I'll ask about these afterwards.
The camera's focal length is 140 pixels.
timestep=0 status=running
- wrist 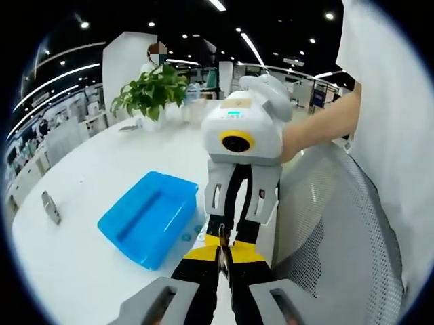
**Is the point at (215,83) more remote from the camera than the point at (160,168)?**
Yes

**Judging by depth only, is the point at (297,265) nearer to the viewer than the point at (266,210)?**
No

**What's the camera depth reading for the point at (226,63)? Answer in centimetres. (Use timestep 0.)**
400.0 cm

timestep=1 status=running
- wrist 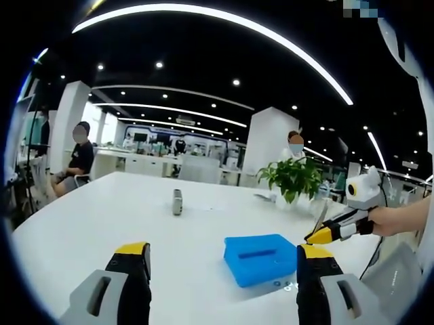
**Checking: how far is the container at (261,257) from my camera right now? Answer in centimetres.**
31.9 cm

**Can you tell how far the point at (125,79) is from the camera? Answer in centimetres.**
235.8 cm

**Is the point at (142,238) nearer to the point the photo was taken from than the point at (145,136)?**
Yes

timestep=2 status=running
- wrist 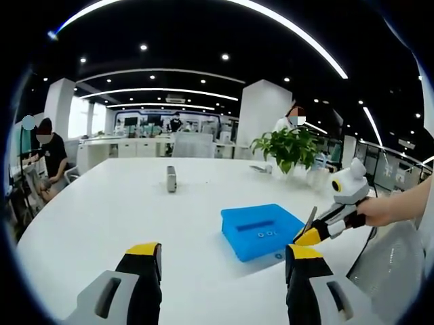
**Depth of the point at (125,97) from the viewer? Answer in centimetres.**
399.8 cm

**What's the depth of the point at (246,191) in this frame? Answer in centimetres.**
58.0 cm

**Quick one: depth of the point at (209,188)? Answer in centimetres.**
57.1 cm

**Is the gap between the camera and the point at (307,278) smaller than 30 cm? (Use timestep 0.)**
Yes

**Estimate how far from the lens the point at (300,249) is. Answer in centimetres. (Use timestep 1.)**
9.2 cm

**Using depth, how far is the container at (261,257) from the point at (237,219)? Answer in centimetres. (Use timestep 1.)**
24.5 cm

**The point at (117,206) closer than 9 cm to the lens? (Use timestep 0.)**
No

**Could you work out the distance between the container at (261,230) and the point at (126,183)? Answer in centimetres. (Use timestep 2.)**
52.9 cm

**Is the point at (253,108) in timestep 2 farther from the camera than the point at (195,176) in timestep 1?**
Yes

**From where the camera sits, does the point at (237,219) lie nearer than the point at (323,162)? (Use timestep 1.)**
Yes

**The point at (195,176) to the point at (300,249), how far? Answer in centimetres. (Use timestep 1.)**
166.4 cm

